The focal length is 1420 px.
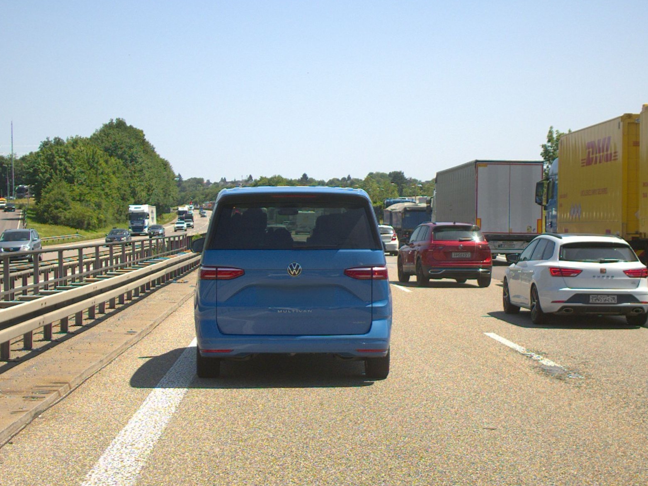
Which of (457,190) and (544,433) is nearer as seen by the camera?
(544,433)

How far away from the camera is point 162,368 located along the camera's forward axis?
14781 millimetres

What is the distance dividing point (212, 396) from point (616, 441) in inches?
154

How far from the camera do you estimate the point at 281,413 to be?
1142 cm

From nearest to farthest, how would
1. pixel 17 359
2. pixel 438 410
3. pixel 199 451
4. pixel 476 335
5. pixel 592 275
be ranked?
pixel 199 451 < pixel 438 410 < pixel 17 359 < pixel 476 335 < pixel 592 275

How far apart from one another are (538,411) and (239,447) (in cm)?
296

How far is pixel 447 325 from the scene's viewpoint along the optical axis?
2102 centimetres

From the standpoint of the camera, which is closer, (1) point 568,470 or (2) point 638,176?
(1) point 568,470

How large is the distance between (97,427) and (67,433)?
1.09 feet

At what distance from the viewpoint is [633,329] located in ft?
69.3

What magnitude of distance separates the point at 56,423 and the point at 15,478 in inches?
86.8

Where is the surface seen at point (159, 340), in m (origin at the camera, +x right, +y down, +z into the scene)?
(-2.12, 1.25, 18.32)

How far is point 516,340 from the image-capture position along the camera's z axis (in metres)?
18.7

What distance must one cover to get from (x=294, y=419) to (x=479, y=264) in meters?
24.3

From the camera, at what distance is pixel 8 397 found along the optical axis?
1147 cm

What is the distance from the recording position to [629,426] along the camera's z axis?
10735 mm

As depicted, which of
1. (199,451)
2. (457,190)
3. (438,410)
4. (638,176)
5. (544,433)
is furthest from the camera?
(457,190)

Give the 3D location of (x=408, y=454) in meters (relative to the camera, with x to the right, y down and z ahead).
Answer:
(0.55, 1.37, 9.31)

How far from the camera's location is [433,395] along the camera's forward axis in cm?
1253

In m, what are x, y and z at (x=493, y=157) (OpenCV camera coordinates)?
(6.36, -3.18, 53.44)

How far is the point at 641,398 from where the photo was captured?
1251 centimetres

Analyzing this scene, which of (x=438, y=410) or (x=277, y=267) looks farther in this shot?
(x=277, y=267)

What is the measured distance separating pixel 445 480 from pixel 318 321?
454 cm
